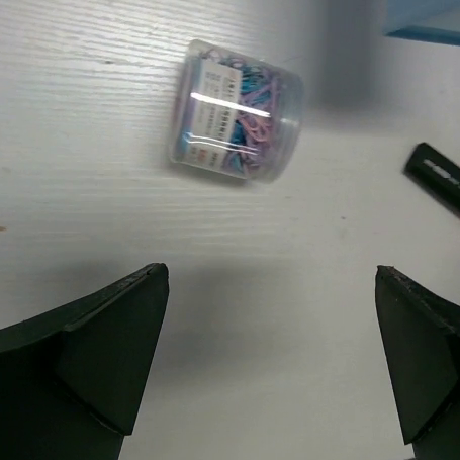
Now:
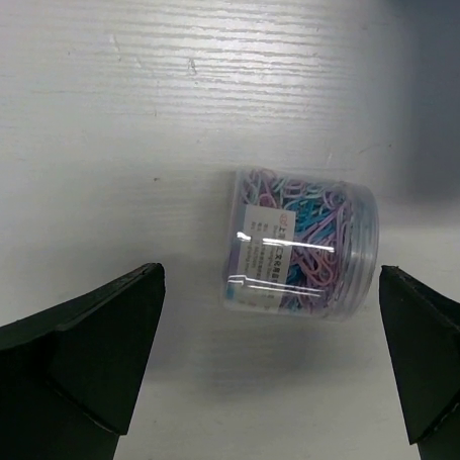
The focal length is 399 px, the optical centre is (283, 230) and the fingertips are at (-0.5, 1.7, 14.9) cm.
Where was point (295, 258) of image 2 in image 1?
[239, 116]
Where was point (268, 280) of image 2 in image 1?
[215, 137]
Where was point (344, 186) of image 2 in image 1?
[276, 68]
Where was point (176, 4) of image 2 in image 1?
out of view
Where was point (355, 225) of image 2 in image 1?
[285, 96]
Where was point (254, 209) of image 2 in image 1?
[209, 63]
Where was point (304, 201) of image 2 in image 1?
[246, 73]
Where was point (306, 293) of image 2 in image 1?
[245, 151]
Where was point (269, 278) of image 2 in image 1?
[216, 135]
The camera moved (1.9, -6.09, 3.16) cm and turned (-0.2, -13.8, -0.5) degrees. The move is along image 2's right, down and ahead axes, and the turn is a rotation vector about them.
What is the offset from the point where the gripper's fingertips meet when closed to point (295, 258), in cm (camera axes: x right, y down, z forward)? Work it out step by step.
Match in image 1: (239, 116)
Lens distortion: small
Without the rotation = (239, 116) rotated by (0.2, 13.8, 0.5) degrees = (337, 114)
Disparity in y = 114 − 258 = -144 px
Pixels from centre = 114 − 230 = -116 px
Depth = (focal length × move down − pixels from centre × move ahead) ÷ disparity = (399 × (-6.09) − (-116) × 3.16) ÷ (-144) = (-2429.91 − (-366.56)) ÷ (-144) = -2063.35 ÷ (-144) = 14.3 cm
Right of the camera = (x − centre x) × depth ÷ focal length = (295 − 283) × 14.3 ÷ 399 = 0.4 cm
Down from the camera = (y − centre y) × depth ÷ focal length = (258 − 230) × 14.3 ÷ 399 = 1.0 cm
Offset = (right, down, depth) − fingertips = (0.4, 1.0, 14.3) − (-0.5, 1.7, 14.9) = (0.9, -0.7, -0.6) cm
If I closed now, would that point be between the fingertips? yes
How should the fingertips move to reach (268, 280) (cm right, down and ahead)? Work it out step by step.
Match in image 1: (215, 137)
Lens distortion: small
Without the rotation = (215, 137) rotated by (0.2, 13.8, 0.5) degrees = (313, 136)
Disparity in y = 136 − 280 = -144 px
Pixels from centre = 136 − 230 = -94 px
Depth = (focal length × move down − pixels from centre × move ahead) ÷ disparity = (399 × (-6.09) − (-94) × 3.16) ÷ (-144) = (-2429.91 − (-297.04)) ÷ (-144) = -2132.87 ÷ (-144) = 14.8 cm
Right of the camera = (x − centre x) × depth ÷ focal length = (268 − 283) × 14.8 ÷ 399 = -0.6 cm
Down from the camera = (y − centre y) × depth ÷ focal length = (280 − 230) × 14.8 ÷ 399 = 1.9 cm
Offset = (right, down, depth) − fingertips = (-0.6, 1.9, 14.8) − (-0.5, 1.7, 14.9) = (-0.1, 0.2, -0.1) cm
If I closed now, would that point be between the fingertips? yes
